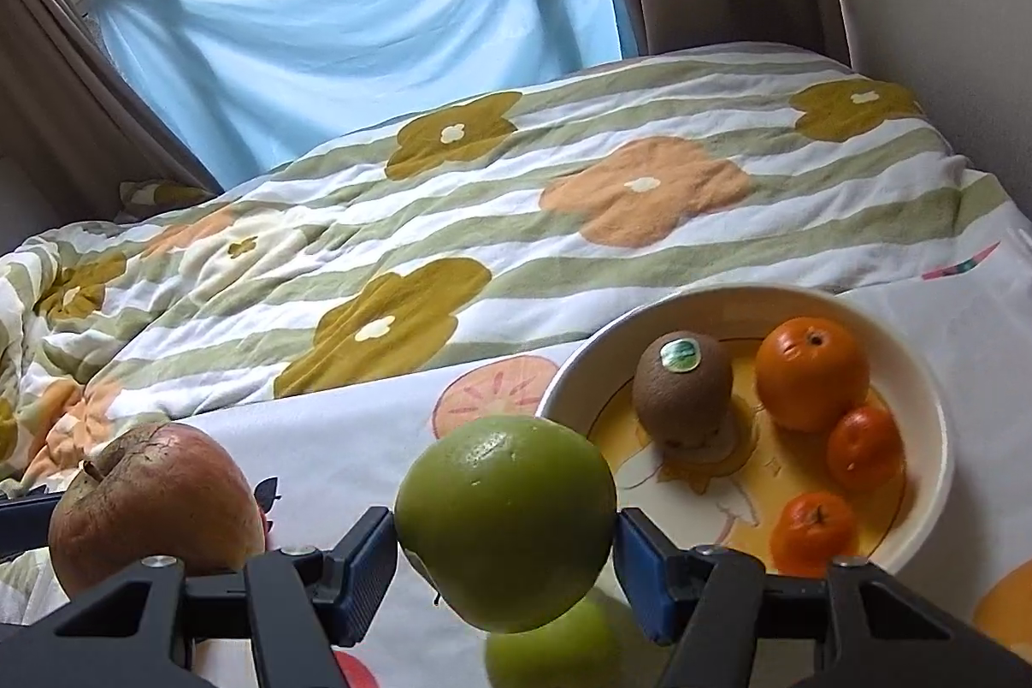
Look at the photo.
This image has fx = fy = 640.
Does the width of the kiwi exceed 12 cm? Answer in JSON.
Answer:
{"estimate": false}
Which is at a greater distance from the camera, the green fruit at [507, 509] or the kiwi? Answer in JSON.
Answer:
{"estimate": "kiwi"}
What's the distance from my viewpoint to the bowl, in cm? Round it. Answer in JSON.
Answer:
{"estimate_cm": 27}
Using depth, how far is the bowl at [726, 509] from the green fruit at [507, 509], in cm? Round it. Answer in JSON.
Answer:
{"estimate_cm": 18}
